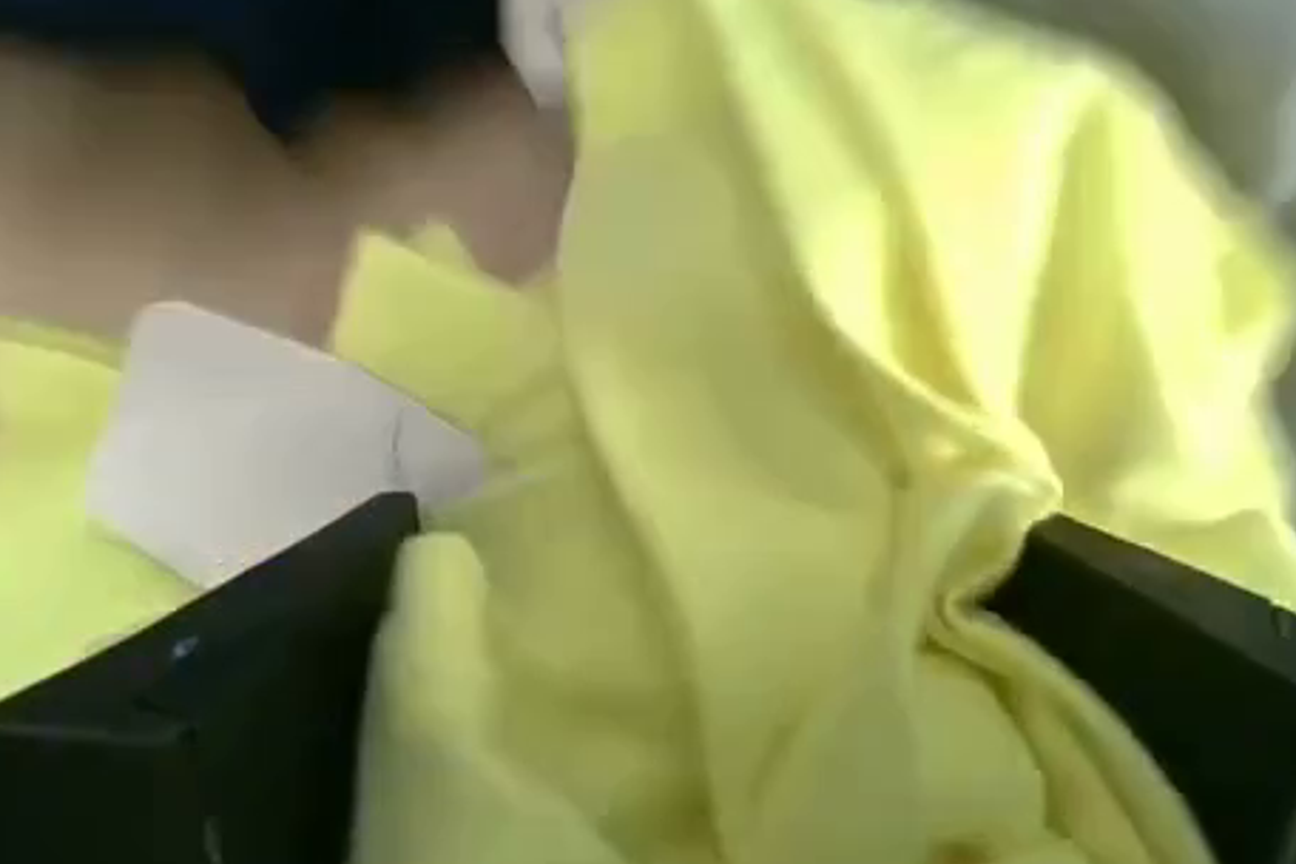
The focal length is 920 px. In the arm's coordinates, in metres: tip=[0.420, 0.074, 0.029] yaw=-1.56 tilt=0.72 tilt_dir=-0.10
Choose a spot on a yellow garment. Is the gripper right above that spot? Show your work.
Yellow garment: pixel (780, 430)
Where the gripper would land: (724, 530)
Error right in the picture ≈ 0.003 m
Error up in the picture ≈ 0.007 m
Picture right, in the arm's axes = (cos(yaw), sin(yaw)) = (cos(-1.56), sin(-1.56)) = (0.011, -1.000)
Picture up, in the arm's axes = (-sin(yaw), cos(yaw)) = (1.000, 0.011)
Move = error right × picture right + error up × picture up = 0.003 × (0.011, -1.000) + 0.007 × (1.000, 0.011) = (0.007, -0.003) m
Goal = tip + move = (0.420, 0.074) + (0.007, -0.003) = (0.427, 0.071) m
Length of the move = √(0.007² + (-0.003)²) = 0.008 m
Lined up (within 0.02 m)? 0.008 < 0.02, so yes
